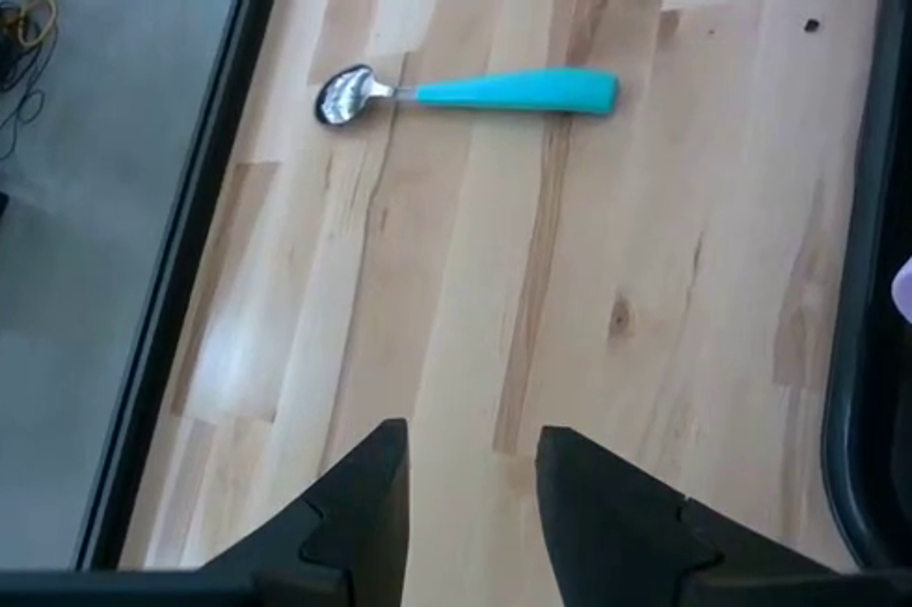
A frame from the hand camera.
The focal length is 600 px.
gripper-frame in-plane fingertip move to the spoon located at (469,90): right 0.6 inches / up 2.8 inches
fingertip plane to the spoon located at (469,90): 9.8 inches
